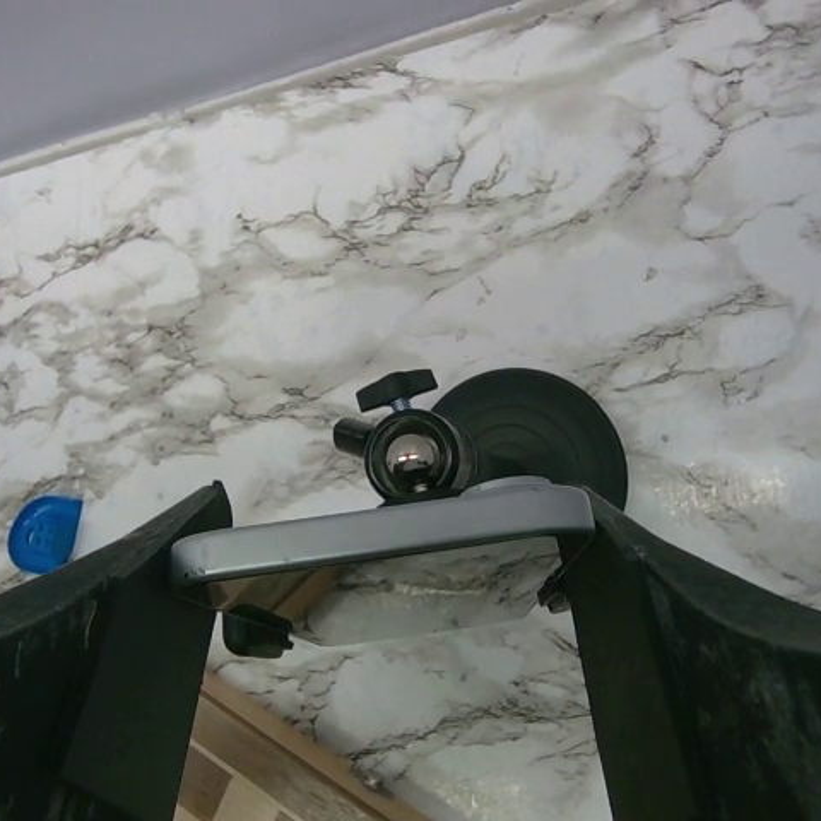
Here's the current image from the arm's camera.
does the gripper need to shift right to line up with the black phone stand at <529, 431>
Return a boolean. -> True
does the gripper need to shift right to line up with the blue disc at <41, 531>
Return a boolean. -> False
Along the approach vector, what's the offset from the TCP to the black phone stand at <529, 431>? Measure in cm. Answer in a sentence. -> The forward distance from the fingertips along the gripper's axis to the black phone stand at <529, 431> is 13.0 cm.
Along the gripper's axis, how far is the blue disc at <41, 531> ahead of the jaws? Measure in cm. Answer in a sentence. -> The blue disc at <41, 531> lies ahead of the gripper tips, along the gripper axis, by 13.3 cm.
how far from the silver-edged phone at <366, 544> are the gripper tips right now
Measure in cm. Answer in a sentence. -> The silver-edged phone at <366, 544> sits 3.5 cm from the gripper's fingertips.
